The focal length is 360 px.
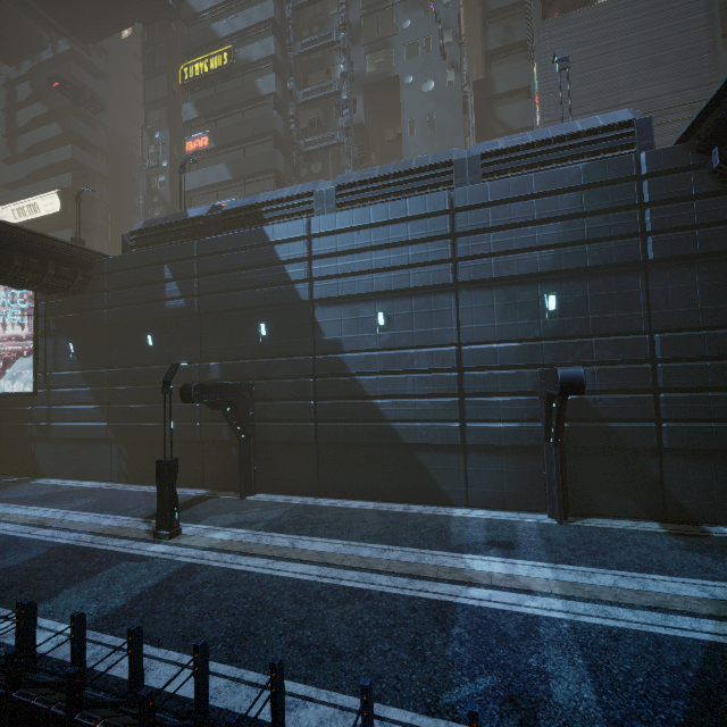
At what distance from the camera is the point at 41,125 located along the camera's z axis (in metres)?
41.2

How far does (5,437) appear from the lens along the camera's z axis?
71.8 ft

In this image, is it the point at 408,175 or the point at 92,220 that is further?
the point at 92,220

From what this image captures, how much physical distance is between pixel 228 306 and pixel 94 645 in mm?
12788

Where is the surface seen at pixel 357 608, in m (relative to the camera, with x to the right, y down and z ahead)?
(-0.13, 5.17, 7.67)

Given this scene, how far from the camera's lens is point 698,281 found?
11414mm

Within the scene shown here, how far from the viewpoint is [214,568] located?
9586mm

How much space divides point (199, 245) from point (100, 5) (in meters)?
32.7

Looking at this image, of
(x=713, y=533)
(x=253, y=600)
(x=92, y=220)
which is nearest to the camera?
(x=253, y=600)

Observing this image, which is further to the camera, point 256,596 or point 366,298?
point 366,298

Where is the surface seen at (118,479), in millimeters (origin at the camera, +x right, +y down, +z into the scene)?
(-12701, 6041, 18859)

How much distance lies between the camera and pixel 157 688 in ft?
19.0

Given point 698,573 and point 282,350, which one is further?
point 282,350

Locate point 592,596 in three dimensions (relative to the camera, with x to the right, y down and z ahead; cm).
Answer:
(486, 496, 772)

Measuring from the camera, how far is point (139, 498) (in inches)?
633

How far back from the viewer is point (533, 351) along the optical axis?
498 inches

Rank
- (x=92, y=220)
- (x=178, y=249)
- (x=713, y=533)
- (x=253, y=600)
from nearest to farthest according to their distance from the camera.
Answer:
1. (x=253, y=600)
2. (x=713, y=533)
3. (x=178, y=249)
4. (x=92, y=220)

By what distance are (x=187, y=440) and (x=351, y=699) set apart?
14472 mm

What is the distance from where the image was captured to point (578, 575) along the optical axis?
28.2ft

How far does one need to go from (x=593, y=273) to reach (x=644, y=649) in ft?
34.3

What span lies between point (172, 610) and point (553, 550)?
9.52m

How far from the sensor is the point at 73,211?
37.7 meters

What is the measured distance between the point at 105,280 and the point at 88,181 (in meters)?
29.7
